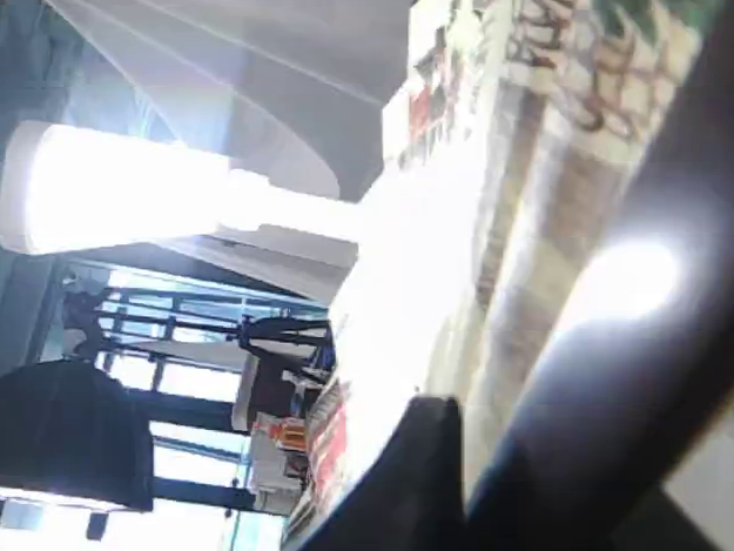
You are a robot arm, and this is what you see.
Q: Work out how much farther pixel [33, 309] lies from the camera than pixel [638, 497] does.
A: 585.3 centimetres.
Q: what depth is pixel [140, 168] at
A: 38.2 centimetres.
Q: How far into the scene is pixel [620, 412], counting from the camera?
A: 7.3 centimetres.
